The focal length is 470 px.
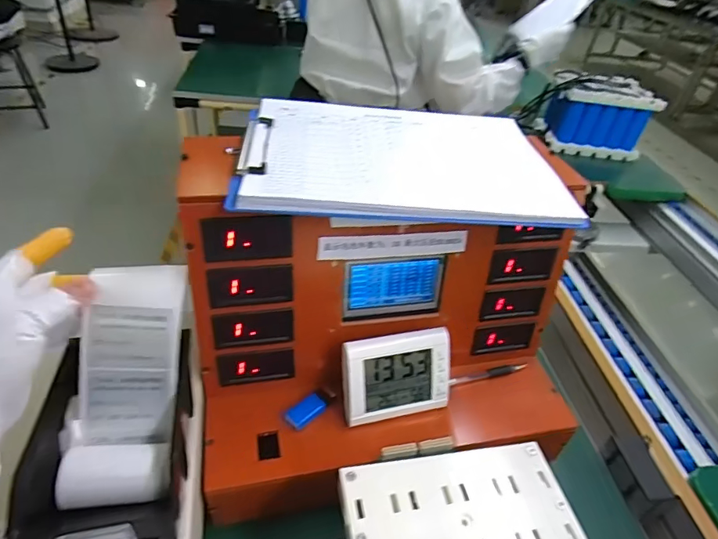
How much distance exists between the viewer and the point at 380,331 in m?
0.517

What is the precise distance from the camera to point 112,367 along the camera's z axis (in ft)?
1.234

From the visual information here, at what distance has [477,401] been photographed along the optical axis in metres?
0.544

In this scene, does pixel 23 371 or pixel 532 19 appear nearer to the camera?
pixel 23 371

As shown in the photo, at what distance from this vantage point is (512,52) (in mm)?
1082

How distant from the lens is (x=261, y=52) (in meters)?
1.877

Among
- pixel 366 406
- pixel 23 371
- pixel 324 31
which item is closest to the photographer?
pixel 23 371

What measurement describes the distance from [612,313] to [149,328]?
137.0 cm

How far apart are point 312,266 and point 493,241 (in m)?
0.189

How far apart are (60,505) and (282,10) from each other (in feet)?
6.692

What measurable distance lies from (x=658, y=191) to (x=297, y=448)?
1.106m

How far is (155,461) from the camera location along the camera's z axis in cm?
36.2

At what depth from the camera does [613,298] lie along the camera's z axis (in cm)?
143.0

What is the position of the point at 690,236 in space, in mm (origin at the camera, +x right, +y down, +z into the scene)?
(761, -75, 1081)

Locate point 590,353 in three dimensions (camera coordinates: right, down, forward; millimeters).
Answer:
(344, 125, 697)

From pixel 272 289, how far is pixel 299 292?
1.03 inches

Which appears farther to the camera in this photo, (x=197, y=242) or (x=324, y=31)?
(x=324, y=31)

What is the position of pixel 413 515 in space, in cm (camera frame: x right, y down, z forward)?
(4.1, 18.5, 35.4)

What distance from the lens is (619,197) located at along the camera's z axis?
4.123ft

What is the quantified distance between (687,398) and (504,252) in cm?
96.7

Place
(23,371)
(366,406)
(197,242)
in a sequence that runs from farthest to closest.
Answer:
1. (366,406)
2. (197,242)
3. (23,371)

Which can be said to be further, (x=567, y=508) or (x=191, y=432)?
(x=191, y=432)

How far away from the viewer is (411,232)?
45.9 cm
